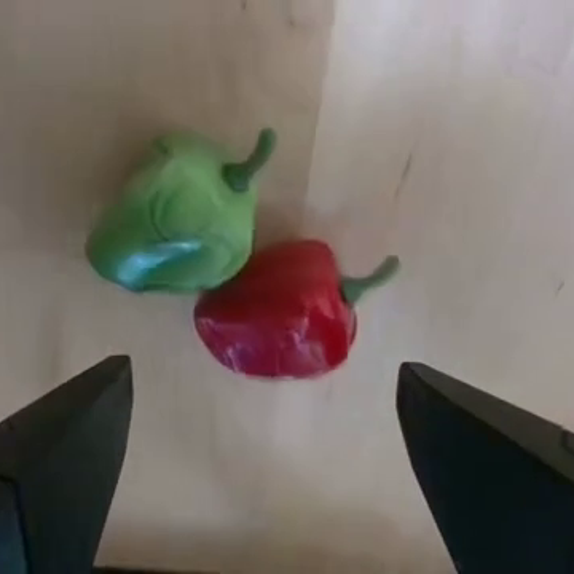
**Question:** Rotate this picture by 180°. Which side is the red pepper at <283, 311> on relative to the green pepper at <174, 216>, left or right?
**Answer:** left

**Question:** Which is safer from a crop that removes the top part of the photo, the red pepper at <283, 311> or the green pepper at <174, 216>?
**Answer:** the red pepper

